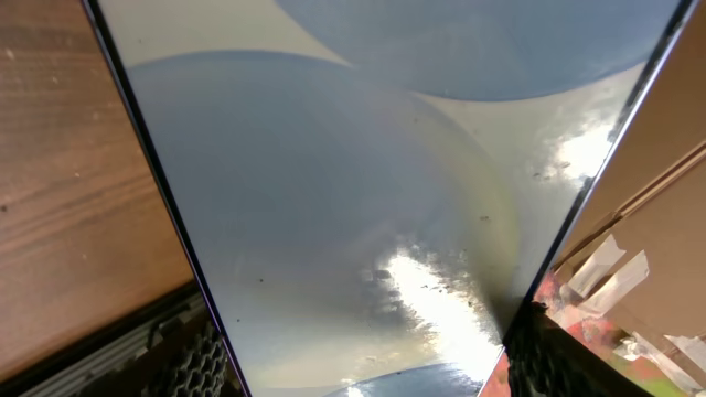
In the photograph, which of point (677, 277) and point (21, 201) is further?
point (677, 277)

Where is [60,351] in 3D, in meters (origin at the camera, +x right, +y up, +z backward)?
(-0.263, -0.136, -0.318)

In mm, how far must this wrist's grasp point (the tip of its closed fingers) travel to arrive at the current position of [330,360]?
13

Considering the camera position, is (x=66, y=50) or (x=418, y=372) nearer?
(x=418, y=372)

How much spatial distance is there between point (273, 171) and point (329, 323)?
0.045m

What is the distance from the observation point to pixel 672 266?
806 mm

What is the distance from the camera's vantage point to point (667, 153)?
2.440 ft

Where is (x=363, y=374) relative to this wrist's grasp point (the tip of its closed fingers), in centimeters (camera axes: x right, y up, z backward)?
(0.4, -1.7, -0.8)

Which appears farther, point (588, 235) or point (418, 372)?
point (588, 235)

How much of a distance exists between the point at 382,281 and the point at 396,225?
16 millimetres

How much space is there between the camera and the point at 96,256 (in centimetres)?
27.0

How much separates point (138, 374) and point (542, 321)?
81 mm

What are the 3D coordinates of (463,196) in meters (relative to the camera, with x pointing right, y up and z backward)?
(0.021, 0.000, -0.069)

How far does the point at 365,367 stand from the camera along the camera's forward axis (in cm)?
10.1

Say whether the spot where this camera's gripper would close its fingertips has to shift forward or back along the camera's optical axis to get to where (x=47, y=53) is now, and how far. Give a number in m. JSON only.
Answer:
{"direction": "forward", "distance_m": 0.064}

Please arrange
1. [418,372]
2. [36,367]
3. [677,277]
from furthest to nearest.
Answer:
1. [677,277]
2. [36,367]
3. [418,372]

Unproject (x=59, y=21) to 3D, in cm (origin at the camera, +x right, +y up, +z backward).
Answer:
(-12.8, 7.7, -15.4)

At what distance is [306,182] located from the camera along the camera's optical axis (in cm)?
6.6

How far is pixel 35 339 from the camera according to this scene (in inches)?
11.10

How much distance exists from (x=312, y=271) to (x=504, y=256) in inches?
1.65

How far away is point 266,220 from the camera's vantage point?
0.070 m

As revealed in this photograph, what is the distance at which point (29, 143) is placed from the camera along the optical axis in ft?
0.587

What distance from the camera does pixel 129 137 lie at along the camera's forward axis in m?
0.221

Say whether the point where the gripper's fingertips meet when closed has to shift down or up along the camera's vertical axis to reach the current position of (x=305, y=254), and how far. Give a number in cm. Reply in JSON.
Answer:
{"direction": "up", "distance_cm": 2.2}

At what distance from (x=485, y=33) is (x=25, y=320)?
352 millimetres

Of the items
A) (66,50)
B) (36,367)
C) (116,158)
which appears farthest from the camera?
(36,367)
